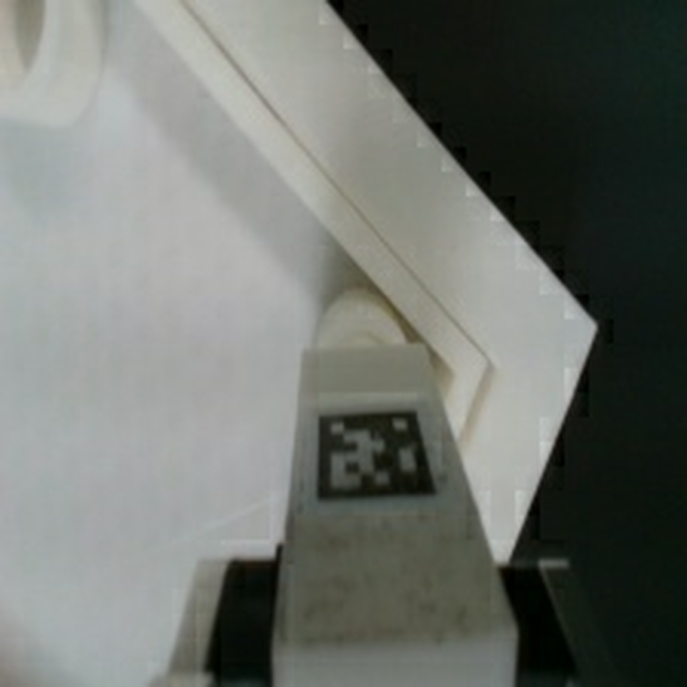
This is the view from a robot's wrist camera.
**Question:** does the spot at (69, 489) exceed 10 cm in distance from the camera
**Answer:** yep

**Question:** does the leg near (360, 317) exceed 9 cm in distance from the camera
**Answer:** yep

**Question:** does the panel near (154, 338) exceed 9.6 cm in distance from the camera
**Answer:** yep

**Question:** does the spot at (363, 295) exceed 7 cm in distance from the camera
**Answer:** yep

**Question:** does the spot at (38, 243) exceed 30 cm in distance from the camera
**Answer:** nope

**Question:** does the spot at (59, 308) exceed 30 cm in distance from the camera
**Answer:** nope

